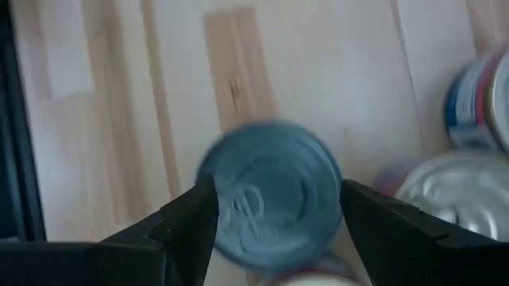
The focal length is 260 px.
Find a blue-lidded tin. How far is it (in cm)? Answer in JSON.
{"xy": [270, 189], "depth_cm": 14.2}
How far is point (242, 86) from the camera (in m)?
0.178
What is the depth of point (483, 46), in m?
0.167
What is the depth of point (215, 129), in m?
0.179
